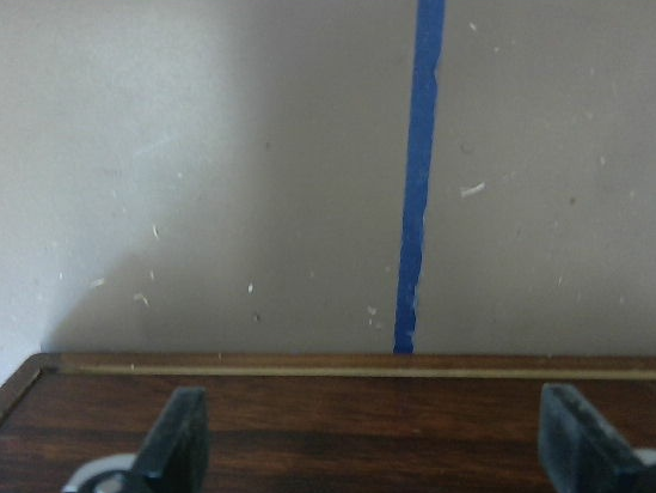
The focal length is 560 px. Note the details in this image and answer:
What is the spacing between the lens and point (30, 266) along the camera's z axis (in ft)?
0.85

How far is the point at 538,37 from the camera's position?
7.98 inches

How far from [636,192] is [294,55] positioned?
146 millimetres

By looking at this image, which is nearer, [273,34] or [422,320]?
[273,34]

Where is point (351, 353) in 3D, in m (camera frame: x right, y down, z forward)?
(0.011, 0.051, 0.265)

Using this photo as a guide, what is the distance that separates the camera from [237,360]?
26.3 cm

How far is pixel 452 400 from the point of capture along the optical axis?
236mm

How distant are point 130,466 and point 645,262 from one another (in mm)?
219

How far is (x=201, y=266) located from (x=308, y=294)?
5.0 cm

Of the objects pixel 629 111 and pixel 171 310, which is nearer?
pixel 629 111

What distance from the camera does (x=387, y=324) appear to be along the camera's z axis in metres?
0.26

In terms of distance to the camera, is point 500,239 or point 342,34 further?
point 500,239

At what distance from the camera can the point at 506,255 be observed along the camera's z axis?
24.0cm

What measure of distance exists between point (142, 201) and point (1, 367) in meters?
0.13

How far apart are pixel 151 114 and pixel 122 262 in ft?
0.23

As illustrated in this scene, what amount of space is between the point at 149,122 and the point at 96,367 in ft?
0.39

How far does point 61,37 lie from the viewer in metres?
0.21

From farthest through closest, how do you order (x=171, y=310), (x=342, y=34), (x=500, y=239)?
(x=171, y=310), (x=500, y=239), (x=342, y=34)

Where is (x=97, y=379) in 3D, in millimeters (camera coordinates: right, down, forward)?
(-106, 61, 256)

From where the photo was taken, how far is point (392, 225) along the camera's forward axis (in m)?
0.24

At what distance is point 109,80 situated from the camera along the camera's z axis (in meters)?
0.22

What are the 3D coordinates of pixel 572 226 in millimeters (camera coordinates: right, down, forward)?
(102, -8, 233)

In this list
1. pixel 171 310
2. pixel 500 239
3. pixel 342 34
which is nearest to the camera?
pixel 342 34
